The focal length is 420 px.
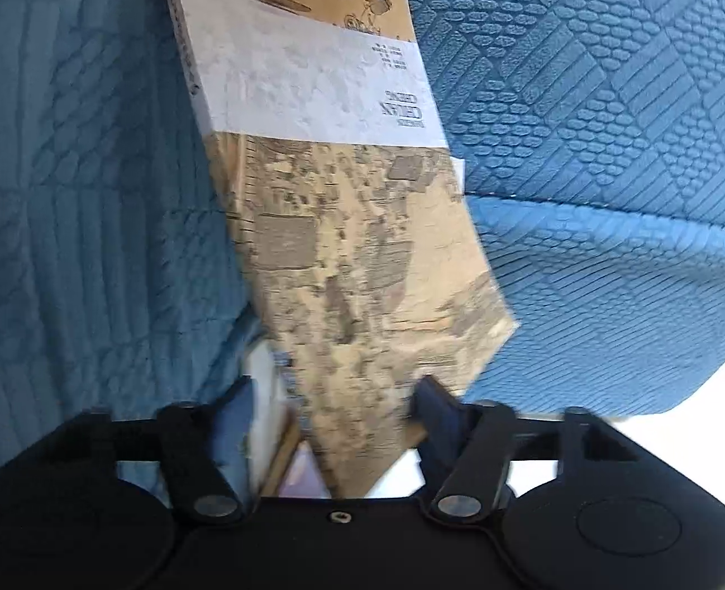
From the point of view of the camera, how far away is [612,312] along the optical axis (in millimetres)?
413

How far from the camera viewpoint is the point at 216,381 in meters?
0.242

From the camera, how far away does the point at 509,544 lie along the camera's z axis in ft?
0.167

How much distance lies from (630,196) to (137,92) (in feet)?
1.162

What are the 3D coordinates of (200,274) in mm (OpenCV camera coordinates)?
(-84, -10, 208)

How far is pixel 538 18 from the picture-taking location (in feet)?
0.713

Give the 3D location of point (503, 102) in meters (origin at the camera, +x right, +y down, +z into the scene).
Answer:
(0.104, -0.139, 0.272)

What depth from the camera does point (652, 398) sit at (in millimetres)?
552

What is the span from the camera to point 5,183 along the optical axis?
0.295ft

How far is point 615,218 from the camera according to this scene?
30.4 centimetres

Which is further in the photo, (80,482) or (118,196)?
(118,196)

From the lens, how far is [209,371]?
9.10 inches

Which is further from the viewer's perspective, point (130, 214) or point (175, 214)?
point (175, 214)

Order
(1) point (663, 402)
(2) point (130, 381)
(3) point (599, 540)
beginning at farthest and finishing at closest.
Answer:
(1) point (663, 402) > (2) point (130, 381) > (3) point (599, 540)

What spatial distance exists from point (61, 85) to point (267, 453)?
29.9 cm

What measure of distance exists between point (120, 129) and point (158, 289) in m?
0.077

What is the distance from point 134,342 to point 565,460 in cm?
17.2

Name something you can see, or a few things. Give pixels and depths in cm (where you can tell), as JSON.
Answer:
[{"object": "tan book", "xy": [342, 222]}, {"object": "blue sofa", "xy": [621, 99], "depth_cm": 24.3}]
